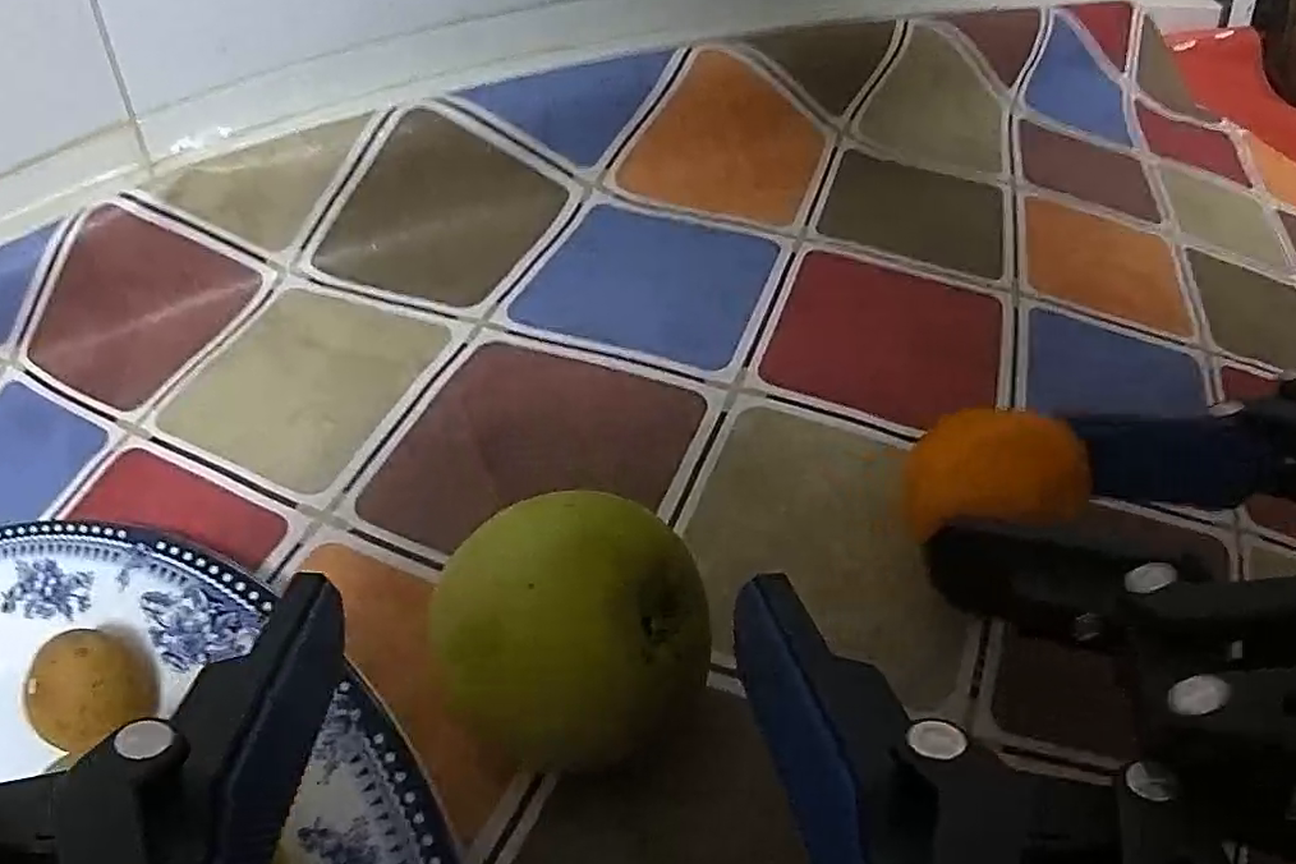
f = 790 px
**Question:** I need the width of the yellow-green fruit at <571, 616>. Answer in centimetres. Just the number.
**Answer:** 4.7

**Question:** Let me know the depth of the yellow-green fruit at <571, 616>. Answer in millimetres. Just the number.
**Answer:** 114

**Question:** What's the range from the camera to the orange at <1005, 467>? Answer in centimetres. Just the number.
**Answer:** 12.9

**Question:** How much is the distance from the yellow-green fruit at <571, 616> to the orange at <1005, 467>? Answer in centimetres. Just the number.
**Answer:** 8.6

